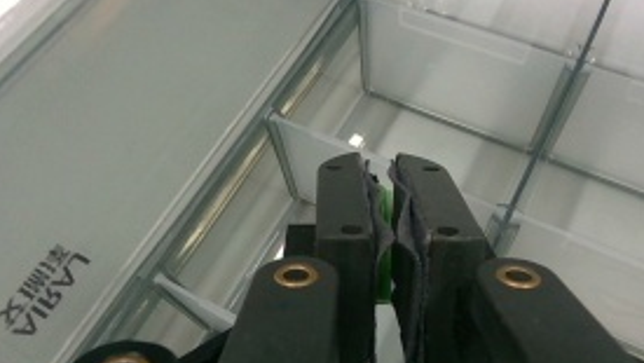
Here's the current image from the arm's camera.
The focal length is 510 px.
Input: How much farther from the viewer is point [511, 22] than point [504, 279]? Answer in metres. Roughly is fine. Just the number.
Output: 0.11
Input: How much farther from the viewer is point [581, 5] than point [375, 265]? Answer in metres. Roughly is fine. Just the number.
Output: 0.08
Input: How much farther from the viewer is point [277, 64] than point [244, 153]? Answer in metres. Roughly is fine. Just the number.
Output: 0.06
Input: i need the depth for point [228, 90]
Answer in metres. Roughly is fine. Just the number.
Output: 0.19
Input: Using depth, how far is point [244, 153] from point [504, 279]? Answer in metres. Roughly is fine. Just the number.
Output: 0.08
